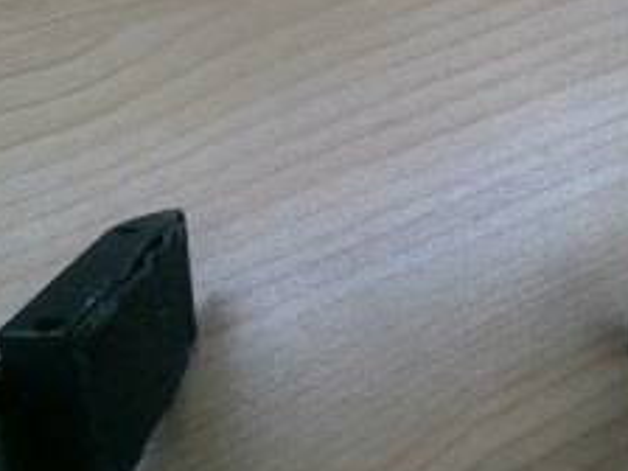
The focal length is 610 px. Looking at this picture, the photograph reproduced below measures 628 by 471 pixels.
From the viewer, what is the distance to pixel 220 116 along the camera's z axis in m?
0.128

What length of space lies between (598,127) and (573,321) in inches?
1.70

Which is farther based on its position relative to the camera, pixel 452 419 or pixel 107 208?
pixel 107 208

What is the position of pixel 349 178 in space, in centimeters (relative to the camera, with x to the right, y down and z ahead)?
(0.7, -1.1, 12.0)

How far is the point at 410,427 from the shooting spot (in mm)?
98

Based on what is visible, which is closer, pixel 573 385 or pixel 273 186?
pixel 573 385

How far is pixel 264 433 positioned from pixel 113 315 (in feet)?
0.128

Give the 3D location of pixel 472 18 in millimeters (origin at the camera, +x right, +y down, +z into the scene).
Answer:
(37, -50, 137)

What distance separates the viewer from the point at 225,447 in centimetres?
9.9

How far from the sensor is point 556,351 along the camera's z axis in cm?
10.2

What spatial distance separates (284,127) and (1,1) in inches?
3.11

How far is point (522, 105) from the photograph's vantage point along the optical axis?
12.5 cm

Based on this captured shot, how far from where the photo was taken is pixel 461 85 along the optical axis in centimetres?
12.8

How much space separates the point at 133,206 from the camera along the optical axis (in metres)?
0.120

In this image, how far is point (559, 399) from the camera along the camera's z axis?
0.322ft

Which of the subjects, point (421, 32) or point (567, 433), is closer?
point (567, 433)

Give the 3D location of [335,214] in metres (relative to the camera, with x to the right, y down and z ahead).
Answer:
(0.004, -0.004, 0.116)

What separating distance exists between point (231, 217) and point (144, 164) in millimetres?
22

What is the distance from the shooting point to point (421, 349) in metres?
0.104

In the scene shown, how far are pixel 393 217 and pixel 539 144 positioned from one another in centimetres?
3.4

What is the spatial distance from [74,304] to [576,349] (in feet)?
0.260
